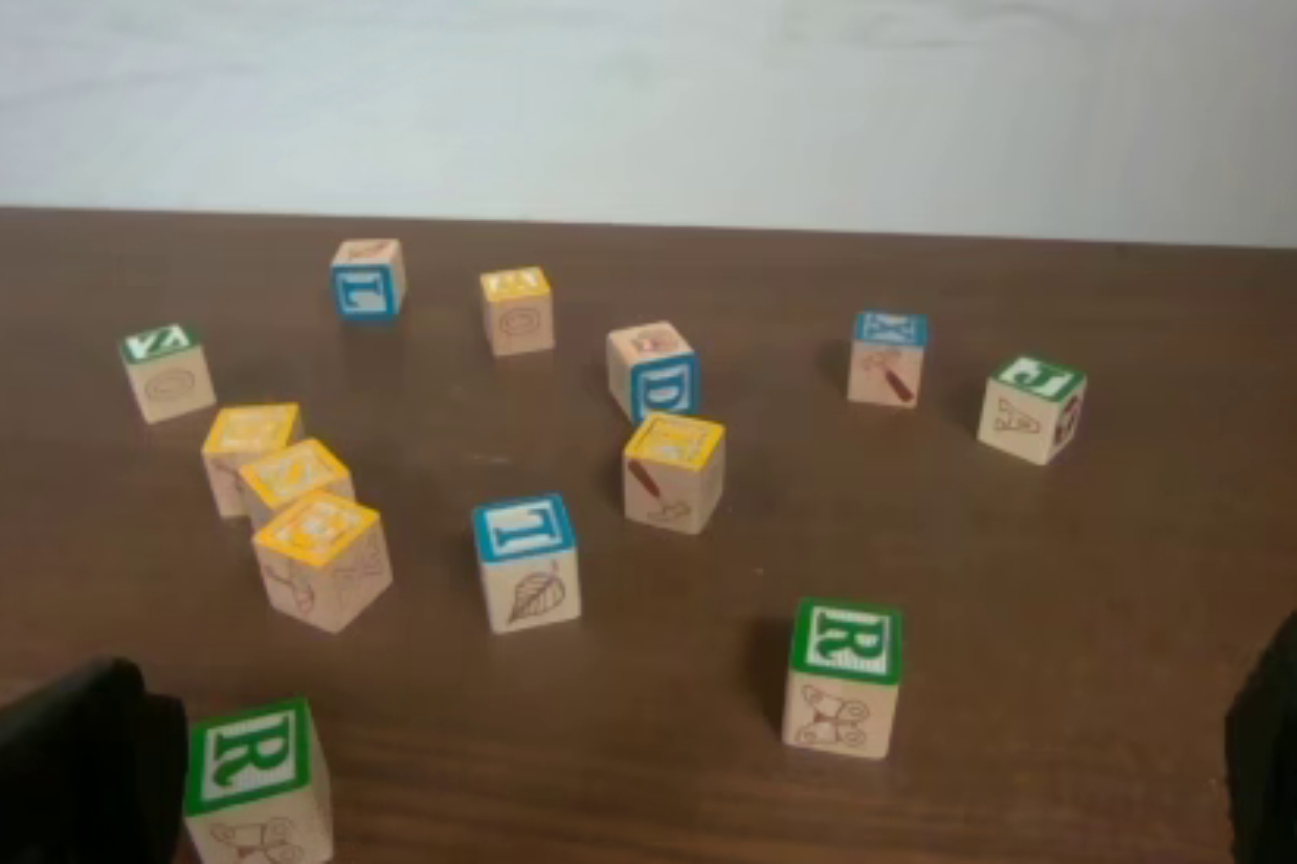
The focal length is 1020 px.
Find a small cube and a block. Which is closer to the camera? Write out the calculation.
Small cube: at (1034, 388), depth ≈ 41.3 cm
Block: at (840, 708), depth ≈ 28.4 cm
Depths: 28.4 < 41.3
Closer: block
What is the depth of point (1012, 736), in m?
0.298
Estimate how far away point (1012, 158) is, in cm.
58.9
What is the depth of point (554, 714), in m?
0.306
